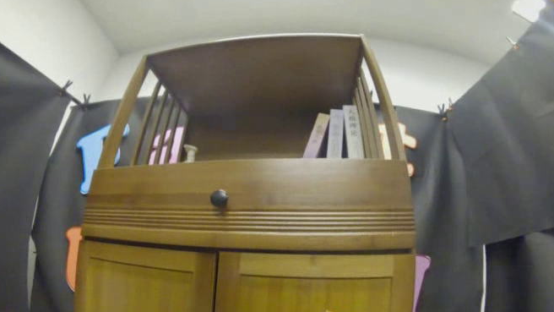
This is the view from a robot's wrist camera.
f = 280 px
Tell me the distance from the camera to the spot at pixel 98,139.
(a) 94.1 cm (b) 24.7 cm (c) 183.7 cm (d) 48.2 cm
a
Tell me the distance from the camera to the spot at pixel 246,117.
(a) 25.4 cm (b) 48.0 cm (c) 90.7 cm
c
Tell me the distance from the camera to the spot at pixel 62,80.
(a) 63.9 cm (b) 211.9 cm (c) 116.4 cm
c
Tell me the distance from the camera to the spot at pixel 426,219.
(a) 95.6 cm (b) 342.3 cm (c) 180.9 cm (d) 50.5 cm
a
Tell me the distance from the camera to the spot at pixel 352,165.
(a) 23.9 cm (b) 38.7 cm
b
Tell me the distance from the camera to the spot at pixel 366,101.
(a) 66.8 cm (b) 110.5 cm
a
